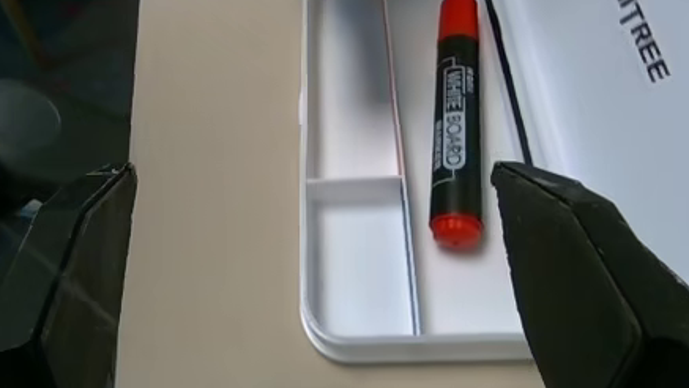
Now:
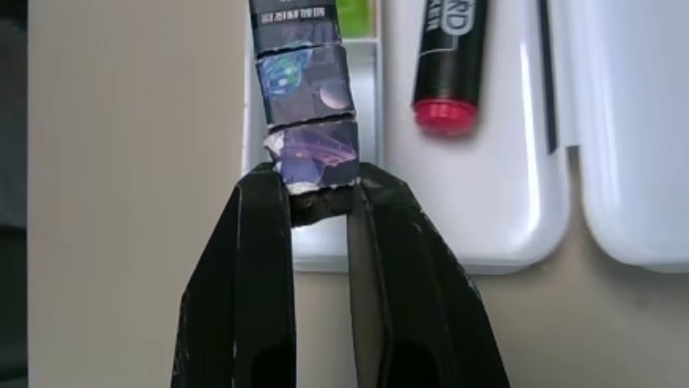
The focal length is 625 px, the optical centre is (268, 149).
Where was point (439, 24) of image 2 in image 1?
[441, 163]
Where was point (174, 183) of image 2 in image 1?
[237, 299]
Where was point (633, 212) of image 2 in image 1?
hidden
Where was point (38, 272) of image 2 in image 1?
[119, 376]
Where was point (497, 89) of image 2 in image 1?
[496, 213]
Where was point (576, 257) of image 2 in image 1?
hidden
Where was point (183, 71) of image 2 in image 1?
[246, 213]
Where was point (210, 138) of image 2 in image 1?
[267, 262]
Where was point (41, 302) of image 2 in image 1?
out of view
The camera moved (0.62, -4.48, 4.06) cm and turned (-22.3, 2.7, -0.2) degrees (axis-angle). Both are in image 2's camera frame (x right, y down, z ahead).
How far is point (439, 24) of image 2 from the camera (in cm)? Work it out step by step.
Match in image 1: (441, 163)
Lens distortion: small
Corrected for the turn = (441, 163) rotated by (22.3, -2.7, 0.2) degrees = (421, -89)
Shift in y = -89 − 24 = -113 px
Pixels from centre = -89 − 149 = -238 px
Depth = (focal length × move down − pixels from centre × move ahead) / shift = (625 × (-4.48) − (-238) × 4.06) / (-113) = (-2800 − (-966.28)) / (-113) = -1833.72 / (-113) = 16.2 cm
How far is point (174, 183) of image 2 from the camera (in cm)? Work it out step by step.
Match in image 1: (237, 299)
Lens distortion: small
Corrected for the turn = (237, 299) rotated by (22.3, -2.7, 0.2) degrees = (208, 52)
Shift in y = 52 − 183 = -131 px
Pixels from centre = 52 − 149 = -97 px
Depth = (focal length × move down − pixels from centre × move ahead) / shift = (625 × (-4.48) − (-97) × 4.06) / (-131) = (-2800 − (-393.82)) / (-131) = -2406.18 / (-131) = 18.4 cm
